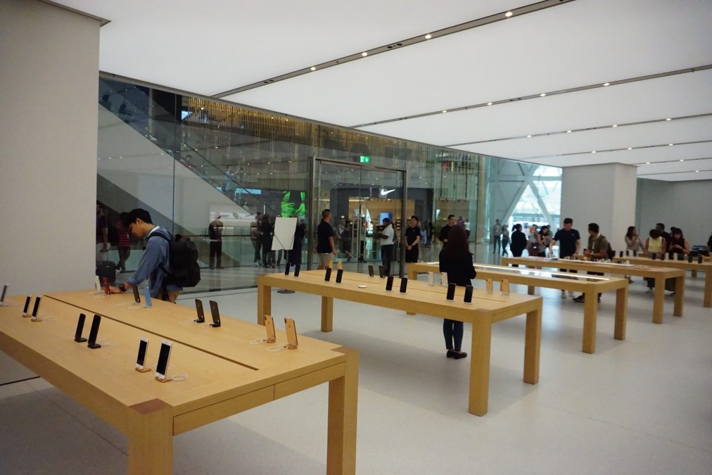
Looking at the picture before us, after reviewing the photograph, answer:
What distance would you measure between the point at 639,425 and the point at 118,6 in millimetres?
5331

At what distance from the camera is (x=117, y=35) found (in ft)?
15.7

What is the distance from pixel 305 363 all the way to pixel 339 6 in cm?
298

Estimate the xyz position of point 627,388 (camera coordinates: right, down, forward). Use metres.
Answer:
(2.43, 1.35, 4.31)

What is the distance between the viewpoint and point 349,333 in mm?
6027

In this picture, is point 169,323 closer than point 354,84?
Yes

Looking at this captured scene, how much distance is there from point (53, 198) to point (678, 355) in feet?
22.1

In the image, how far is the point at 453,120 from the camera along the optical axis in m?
8.04

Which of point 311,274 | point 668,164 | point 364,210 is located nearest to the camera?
point 311,274

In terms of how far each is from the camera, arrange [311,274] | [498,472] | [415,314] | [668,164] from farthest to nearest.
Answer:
[668,164] > [415,314] > [311,274] > [498,472]

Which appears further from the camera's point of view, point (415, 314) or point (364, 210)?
point (364, 210)

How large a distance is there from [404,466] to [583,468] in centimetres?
106

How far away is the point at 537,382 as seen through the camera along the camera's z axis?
4.38 meters

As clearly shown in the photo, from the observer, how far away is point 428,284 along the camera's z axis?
17.0 feet

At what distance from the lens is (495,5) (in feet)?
12.4

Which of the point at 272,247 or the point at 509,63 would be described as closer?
the point at 509,63

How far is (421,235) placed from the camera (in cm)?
1257

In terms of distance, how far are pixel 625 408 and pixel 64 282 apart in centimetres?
495

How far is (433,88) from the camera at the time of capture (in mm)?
6148

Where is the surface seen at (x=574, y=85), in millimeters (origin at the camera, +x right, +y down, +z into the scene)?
(2639, -1830, 5805)

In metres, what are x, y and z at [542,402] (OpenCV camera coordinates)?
(1.51, 1.33, 3.89)

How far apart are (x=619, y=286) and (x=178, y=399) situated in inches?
233

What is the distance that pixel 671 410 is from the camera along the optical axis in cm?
383
